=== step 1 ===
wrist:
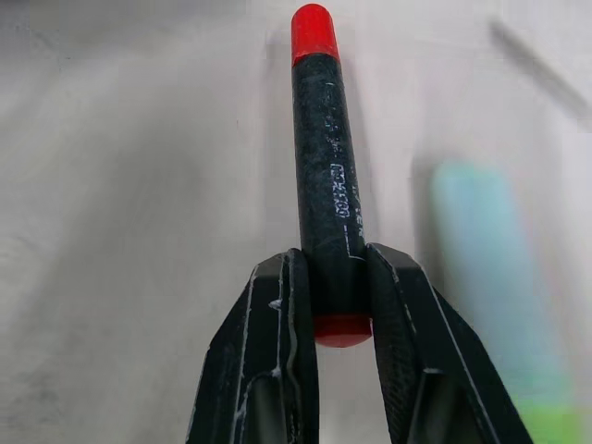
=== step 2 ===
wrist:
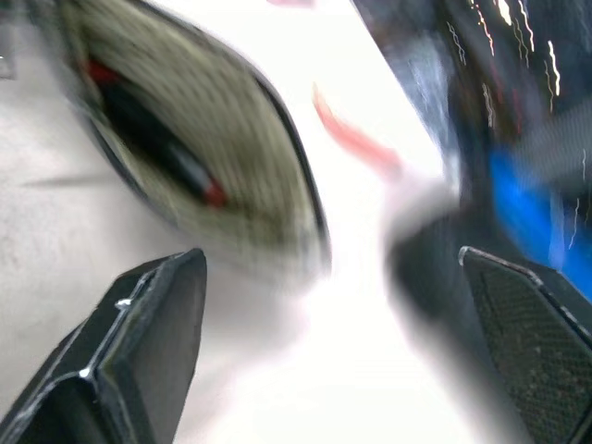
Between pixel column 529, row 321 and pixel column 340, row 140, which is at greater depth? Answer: pixel column 340, row 140
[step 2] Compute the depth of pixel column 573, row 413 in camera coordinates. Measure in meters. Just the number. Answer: 0.062
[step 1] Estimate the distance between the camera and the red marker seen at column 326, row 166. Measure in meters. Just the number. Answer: 0.101
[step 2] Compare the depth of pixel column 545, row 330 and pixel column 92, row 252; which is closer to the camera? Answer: pixel column 545, row 330
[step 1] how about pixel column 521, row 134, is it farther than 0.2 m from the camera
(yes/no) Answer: no
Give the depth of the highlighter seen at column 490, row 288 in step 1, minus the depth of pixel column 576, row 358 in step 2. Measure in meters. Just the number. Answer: 0.050
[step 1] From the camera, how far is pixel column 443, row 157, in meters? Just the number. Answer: 0.137
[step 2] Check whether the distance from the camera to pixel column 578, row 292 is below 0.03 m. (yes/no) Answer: no
